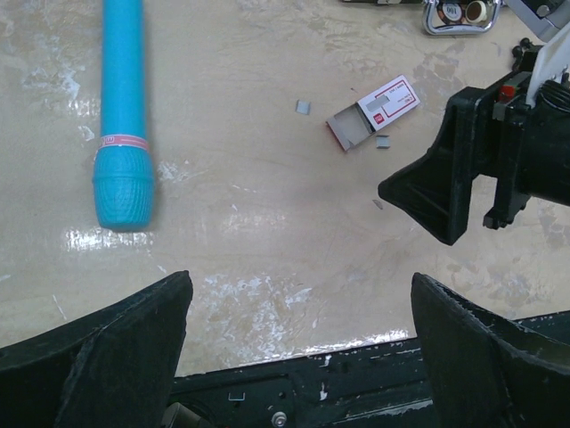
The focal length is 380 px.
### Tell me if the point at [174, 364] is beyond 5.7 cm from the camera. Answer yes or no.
Yes.

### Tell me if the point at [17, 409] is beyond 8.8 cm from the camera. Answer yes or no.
No.

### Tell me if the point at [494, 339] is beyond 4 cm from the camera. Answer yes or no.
Yes.

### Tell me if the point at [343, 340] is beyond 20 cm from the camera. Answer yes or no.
Yes.

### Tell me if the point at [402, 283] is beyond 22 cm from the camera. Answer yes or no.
Yes.

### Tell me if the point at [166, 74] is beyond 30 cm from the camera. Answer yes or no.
Yes.

